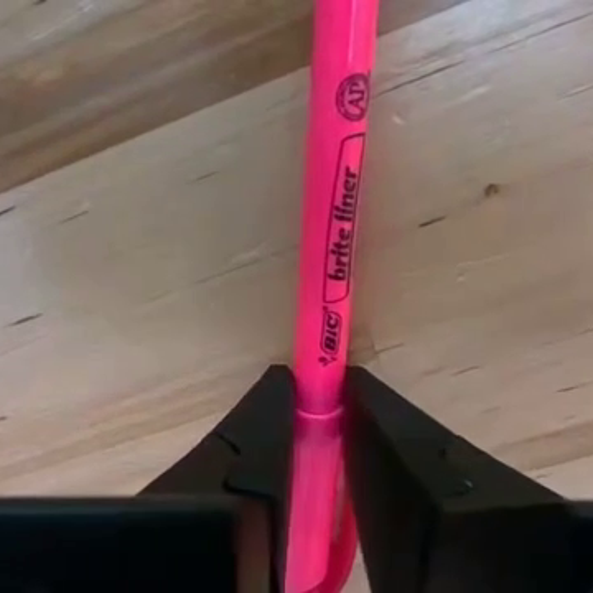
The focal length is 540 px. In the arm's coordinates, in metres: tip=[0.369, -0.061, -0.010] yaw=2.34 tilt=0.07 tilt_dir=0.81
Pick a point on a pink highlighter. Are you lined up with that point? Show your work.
Pink highlighter: at (323, 536)
Where the gripper would land: (326, 393)
Error right in the image ~ 0.000 m
Error up in the image ~ -0.030 m
Image right, in the arm's axes = (cos(yaw), sin(yaw)) = (cos(2.34), sin(2.34)) = (-0.696, 0.718)
Image up, in the arm's axes = (-sin(yaw), cos(yaw)) = (-0.718, -0.696)
Move = error right * image right + error up * image up = 0.000 * (-0.696, 0.718) + (-0.030) * (-0.718, -0.696) = (0.022, 0.021) m
Goal = tip + move = (0.369, -0.061) + (0.022, 0.021) = (0.391, -0.040) m
Length of the move = sqrt(0.022**2 + 0.021**2) = 0.030 m
Lined up (within 0.02 m)? 0.030 >= 0.02, so no
